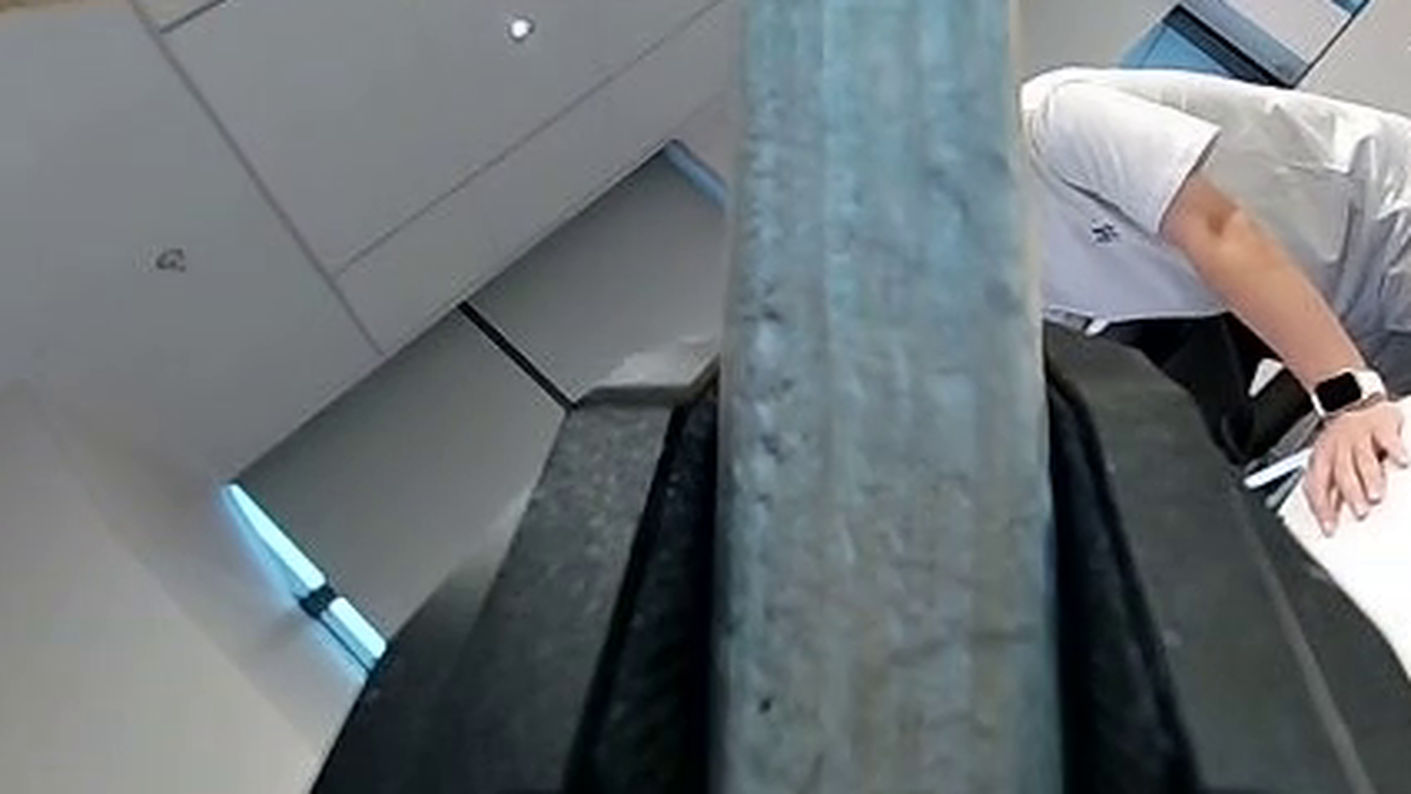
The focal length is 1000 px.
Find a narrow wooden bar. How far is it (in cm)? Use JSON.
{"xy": [878, 257], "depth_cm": 7.5}
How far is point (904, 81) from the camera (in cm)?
8.0
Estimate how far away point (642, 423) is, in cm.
6.9
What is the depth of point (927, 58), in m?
0.081
